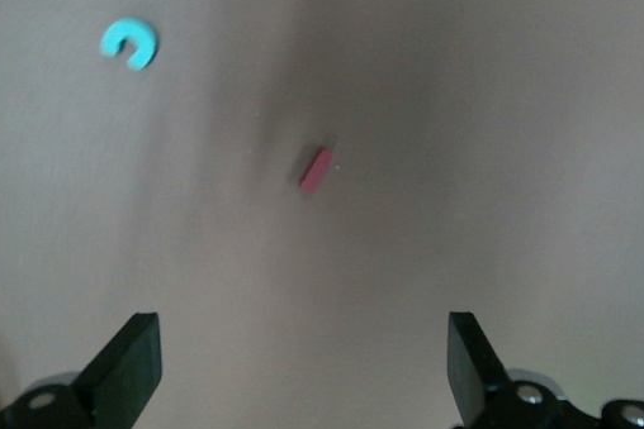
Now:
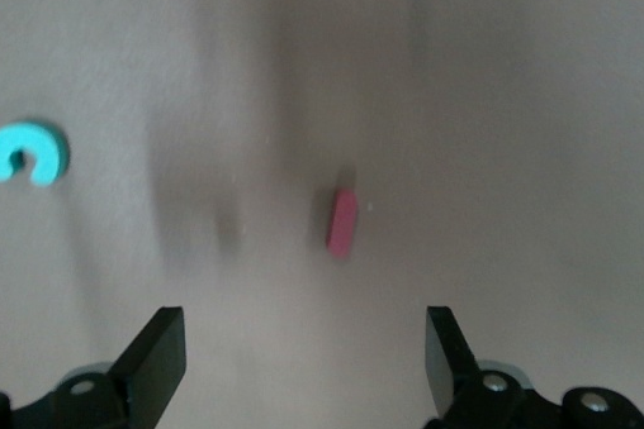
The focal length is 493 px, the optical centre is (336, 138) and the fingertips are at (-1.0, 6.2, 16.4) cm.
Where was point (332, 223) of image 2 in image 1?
[310, 169]
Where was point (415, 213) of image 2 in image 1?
[364, 182]
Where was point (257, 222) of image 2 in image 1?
[262, 149]
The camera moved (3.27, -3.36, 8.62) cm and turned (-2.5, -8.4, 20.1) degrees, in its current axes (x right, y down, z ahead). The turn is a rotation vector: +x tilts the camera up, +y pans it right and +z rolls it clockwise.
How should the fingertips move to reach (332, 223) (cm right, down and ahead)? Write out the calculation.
Match in image 1: (310, 169)
Lens distortion: small
With the camera's turn undone = (310, 169) rotated by (2.5, 8.4, -20.1) degrees = (390, 142)
Disparity in y = 142 - 223 = -81 px
Pixels from centre = 142 - 138 = 4 px
Depth = (focal length · move down - pixels from centre · move ahead) / disparity = (493 · (-3.36) - 4 · 8.62) / (-81) = (-1656.48 - 34.48) / (-81) = -1690.96 / (-81) = 20.9 cm
Right of the camera = (x - centre x) · depth / focal length = (332 - 336) · 20.9 / 493 = -0.2 cm
Down from the camera = (y - centre y) · depth / focal length = (223 - 138) · 20.9 / 493 = 3.6 cm
Offset = (right, down, depth) - fingertips = (-0.2, 3.6, 20.9) - (-1.0, 6.2, 16.4) = (0.8, -2.6, 4.5) cm
Between the fingers? no
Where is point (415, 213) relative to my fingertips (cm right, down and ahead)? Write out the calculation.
Match in image 1: (364, 182)
Lens distortion: small
With the camera's turn undone = (364, 182) rotated by (2.5, 8.4, -20.1) degrees = (446, 136)
Disparity in y = 136 - 213 = -77 px
Pixels from centre = 136 - 138 = -2 px
Depth = (focal length · move down - pixels from centre · move ahead) / disparity = (493 · (-3.36) - (-2) · 8.62) / (-77) = (-1656.48 - (-17.24)) / (-77) = -1639.24 / (-77) = 21.3 cm
Right of the camera = (x - centre x) · depth / focal length = (415 - 336) · 21.3 / 493 = 3.4 cm
Down from the camera = (y - centre y) · depth / focal length = (213 - 138) · 21.3 / 493 = 3.2 cm
Offset = (right, down, depth) - fingertips = (3.4, 3.2, 21.3) - (-1.0, 6.2, 16.4) = (4.4, -3.0, 4.9) cm
Between the fingers? no
